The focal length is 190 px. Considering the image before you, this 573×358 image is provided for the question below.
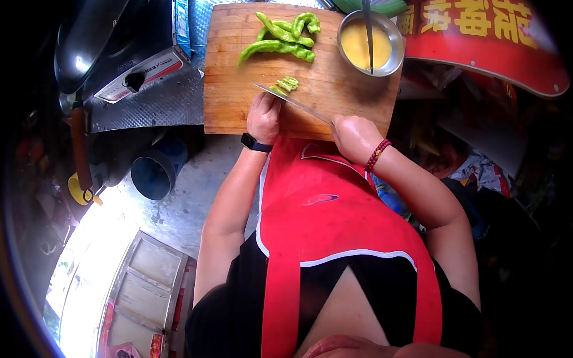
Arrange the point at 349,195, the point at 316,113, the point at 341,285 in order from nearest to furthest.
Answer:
the point at 341,285
the point at 349,195
the point at 316,113

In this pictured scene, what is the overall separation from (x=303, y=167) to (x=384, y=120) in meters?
0.254

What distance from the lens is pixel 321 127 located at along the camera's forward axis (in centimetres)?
45.2

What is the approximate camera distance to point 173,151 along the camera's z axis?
1059mm

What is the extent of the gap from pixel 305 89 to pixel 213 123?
0.234 meters

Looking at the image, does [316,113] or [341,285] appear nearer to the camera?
[341,285]

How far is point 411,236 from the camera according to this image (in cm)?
19.6

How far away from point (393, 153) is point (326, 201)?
0.459 ft

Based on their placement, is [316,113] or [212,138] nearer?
[316,113]

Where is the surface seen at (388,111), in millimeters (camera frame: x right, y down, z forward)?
(263, -180, 421)

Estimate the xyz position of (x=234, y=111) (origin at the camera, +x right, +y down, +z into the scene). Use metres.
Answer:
(-0.123, -0.157, 0.413)

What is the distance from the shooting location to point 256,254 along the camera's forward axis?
21.4cm

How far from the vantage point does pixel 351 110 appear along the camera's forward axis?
0.425 meters

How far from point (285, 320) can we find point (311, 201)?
7.02 inches

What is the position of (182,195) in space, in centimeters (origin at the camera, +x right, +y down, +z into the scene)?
(-85.6, 12.8, 138.5)

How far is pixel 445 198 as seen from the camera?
0.236m

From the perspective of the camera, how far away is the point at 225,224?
0.335 m

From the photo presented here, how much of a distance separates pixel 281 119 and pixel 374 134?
0.745 feet

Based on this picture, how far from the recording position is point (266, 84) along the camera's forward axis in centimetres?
38.5

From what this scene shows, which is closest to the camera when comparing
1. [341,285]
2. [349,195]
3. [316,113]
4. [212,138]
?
[341,285]

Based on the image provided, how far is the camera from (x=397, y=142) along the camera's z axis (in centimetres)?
143.9

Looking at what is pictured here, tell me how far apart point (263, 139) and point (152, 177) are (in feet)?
3.379
